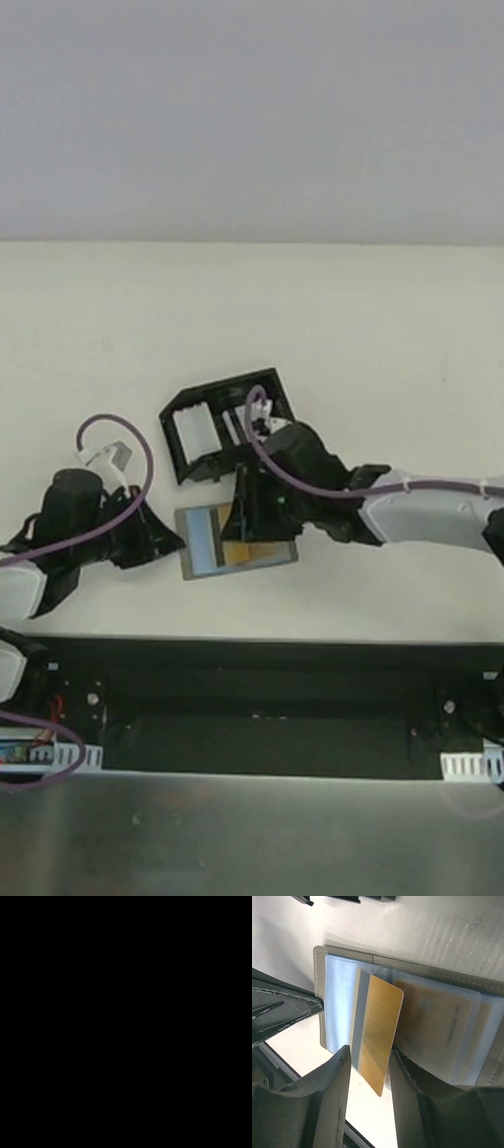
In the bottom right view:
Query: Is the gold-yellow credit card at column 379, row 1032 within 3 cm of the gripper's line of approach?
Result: Yes
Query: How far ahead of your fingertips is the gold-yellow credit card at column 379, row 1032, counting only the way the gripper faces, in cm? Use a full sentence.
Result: The axial distance from the jaws to the gold-yellow credit card at column 379, row 1032 is 0.7 cm.
